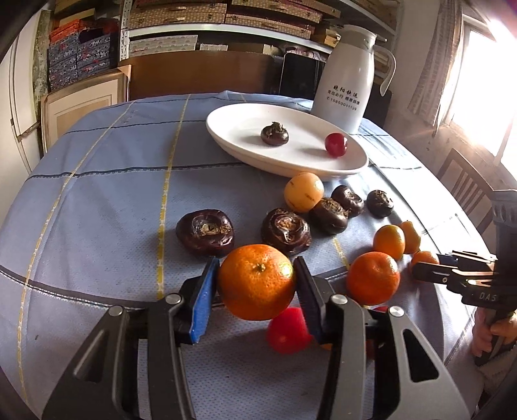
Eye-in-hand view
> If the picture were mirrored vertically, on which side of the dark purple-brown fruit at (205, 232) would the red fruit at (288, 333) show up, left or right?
right
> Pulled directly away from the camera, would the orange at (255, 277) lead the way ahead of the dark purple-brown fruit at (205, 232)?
no
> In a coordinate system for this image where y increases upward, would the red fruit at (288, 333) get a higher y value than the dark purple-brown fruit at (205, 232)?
no
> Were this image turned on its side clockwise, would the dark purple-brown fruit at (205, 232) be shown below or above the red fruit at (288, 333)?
above
